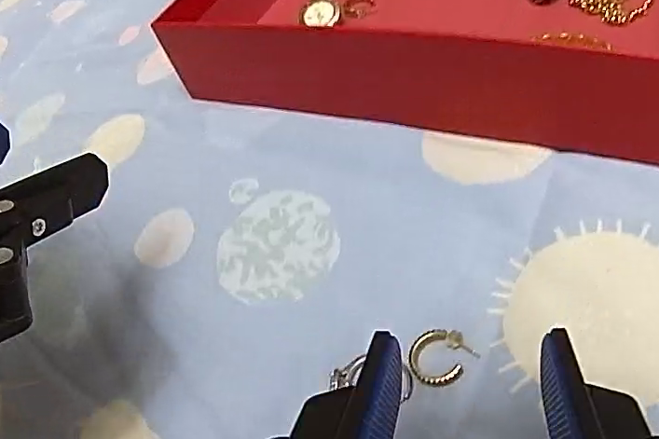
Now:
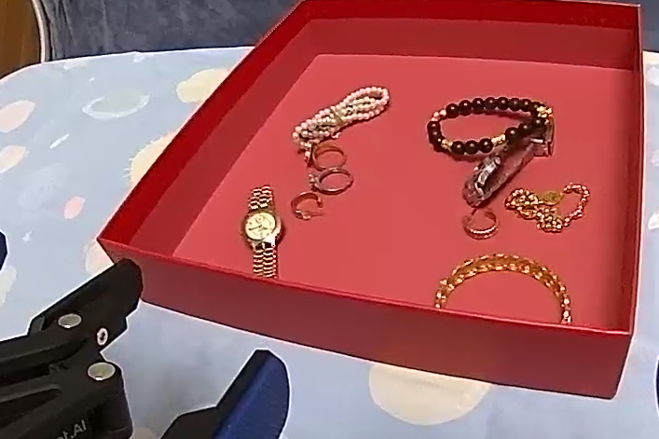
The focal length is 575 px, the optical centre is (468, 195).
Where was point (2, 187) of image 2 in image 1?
[58, 33]
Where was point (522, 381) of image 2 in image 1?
[585, 144]
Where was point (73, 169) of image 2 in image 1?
[131, 7]
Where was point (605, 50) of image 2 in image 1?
out of view
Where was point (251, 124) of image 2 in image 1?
out of view
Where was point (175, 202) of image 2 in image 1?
[234, 6]
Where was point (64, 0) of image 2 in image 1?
out of view
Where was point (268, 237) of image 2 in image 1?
[327, 29]
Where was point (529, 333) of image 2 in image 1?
[595, 63]
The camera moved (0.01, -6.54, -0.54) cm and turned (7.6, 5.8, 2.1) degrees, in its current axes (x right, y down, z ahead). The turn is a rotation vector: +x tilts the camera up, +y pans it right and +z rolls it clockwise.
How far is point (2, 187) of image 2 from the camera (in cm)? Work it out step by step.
Match in image 1: (58, 33)
Lens distortion: too large to triangulate
Estimated depth ≈ 35.0 cm
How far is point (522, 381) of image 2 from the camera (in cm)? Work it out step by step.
Match in image 1: (585, 144)
Lens distortion: too large to triangulate
Estimated depth ≈ 21.7 cm
